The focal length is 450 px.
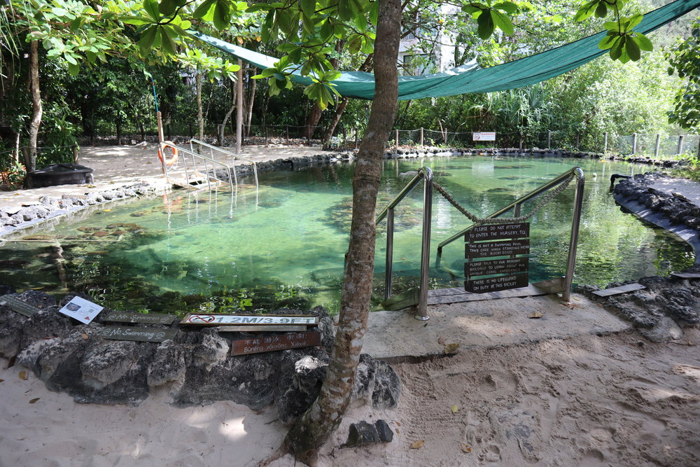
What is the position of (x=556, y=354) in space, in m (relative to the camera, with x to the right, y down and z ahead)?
(0.95, 0.56, 2.07)

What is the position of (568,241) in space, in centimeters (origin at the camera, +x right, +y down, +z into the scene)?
(230, 8, 474)

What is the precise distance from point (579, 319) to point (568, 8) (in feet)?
48.4

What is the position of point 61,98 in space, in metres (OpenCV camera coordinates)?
(-5.27, -2.47, 8.20)

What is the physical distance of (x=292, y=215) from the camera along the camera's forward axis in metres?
6.00

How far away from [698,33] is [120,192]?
749 cm

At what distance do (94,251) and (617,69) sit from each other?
17.9 m

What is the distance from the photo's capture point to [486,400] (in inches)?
71.0

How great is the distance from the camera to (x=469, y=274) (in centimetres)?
241

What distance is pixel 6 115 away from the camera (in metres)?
6.72

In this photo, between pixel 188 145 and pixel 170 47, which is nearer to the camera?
pixel 170 47

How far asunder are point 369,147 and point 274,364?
106 centimetres

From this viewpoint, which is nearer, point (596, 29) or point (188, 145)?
point (188, 145)

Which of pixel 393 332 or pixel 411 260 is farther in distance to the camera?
pixel 411 260

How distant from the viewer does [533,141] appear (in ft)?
57.1

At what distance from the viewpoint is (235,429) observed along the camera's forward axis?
168 centimetres

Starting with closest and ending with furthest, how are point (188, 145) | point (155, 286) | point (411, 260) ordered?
point (155, 286)
point (411, 260)
point (188, 145)

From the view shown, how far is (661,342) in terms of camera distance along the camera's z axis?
85.8 inches

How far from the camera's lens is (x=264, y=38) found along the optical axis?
6.14 feet

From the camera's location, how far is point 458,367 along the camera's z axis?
1.99 m

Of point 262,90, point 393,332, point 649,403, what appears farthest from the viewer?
point 262,90

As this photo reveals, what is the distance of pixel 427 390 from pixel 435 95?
5186 millimetres

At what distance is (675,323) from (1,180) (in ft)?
26.8
